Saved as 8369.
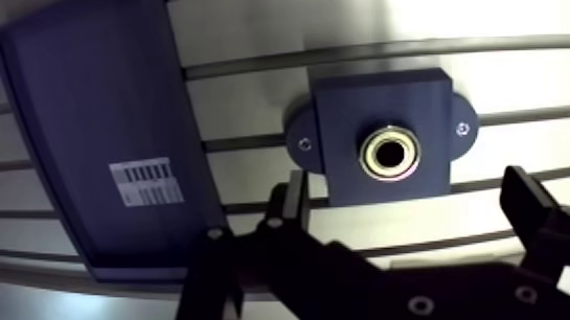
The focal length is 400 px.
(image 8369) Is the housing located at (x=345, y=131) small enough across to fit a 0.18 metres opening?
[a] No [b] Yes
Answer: [b]
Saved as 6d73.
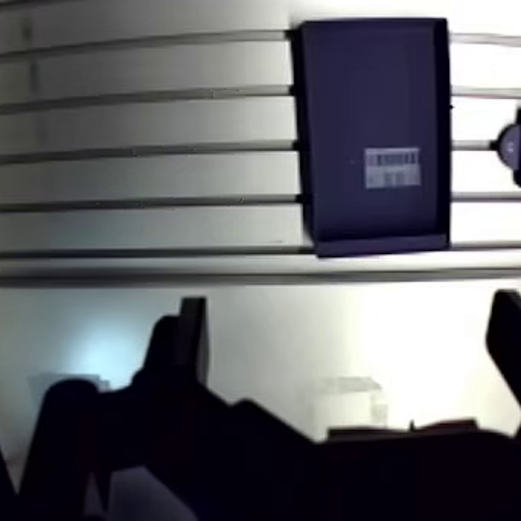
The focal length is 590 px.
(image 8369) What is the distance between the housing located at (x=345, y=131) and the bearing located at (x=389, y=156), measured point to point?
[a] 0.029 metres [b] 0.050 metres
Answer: [a]
